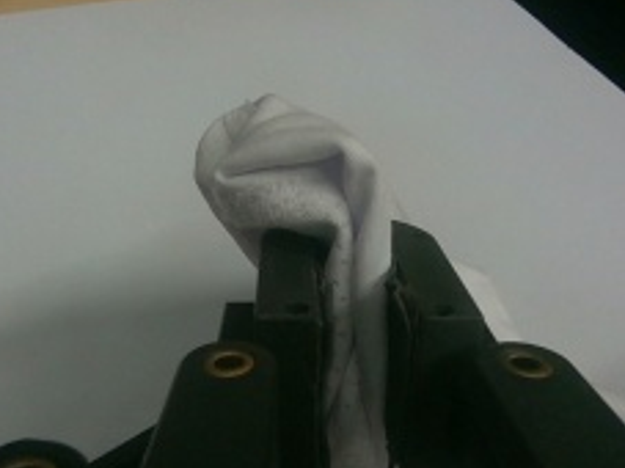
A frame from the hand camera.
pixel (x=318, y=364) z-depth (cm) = 8
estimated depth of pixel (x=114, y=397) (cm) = 19
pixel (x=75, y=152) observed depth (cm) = 24
